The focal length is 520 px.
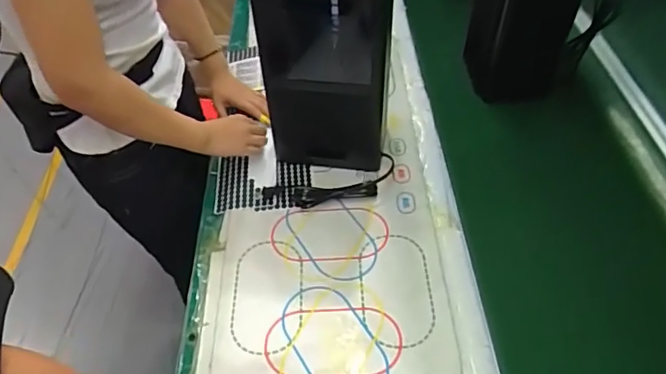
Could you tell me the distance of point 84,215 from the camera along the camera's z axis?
2.097m

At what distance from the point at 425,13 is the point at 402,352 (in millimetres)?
848

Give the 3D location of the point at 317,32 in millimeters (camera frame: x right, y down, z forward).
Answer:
(-31, -313, 1060)

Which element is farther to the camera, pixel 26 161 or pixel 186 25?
pixel 26 161

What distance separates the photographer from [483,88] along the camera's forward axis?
1107 mm

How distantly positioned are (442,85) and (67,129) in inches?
29.31

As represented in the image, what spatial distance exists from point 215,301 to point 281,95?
346 mm

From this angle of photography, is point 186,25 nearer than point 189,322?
No

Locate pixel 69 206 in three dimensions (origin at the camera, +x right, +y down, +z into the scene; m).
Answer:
(-1.056, 0.080, 2.092)

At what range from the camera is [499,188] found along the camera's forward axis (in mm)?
1177

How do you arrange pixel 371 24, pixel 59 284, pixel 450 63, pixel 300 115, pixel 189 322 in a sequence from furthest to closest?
pixel 59 284 → pixel 450 63 → pixel 371 24 → pixel 300 115 → pixel 189 322

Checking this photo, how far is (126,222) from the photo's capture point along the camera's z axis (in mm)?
907

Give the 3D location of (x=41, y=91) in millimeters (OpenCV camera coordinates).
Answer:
(-422, -138, 755)

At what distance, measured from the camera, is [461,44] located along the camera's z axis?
1.189m

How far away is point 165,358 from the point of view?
5.130 ft

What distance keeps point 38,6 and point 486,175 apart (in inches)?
36.14

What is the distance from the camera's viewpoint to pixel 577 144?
108.5 centimetres

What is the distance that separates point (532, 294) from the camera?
1.173m

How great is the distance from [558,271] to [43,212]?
1925 millimetres

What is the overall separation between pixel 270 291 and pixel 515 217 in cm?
64.1

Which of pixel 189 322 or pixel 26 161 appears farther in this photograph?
pixel 26 161

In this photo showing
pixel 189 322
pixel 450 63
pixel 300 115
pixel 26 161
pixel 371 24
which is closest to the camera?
pixel 189 322

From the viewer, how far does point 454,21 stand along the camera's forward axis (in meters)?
1.229
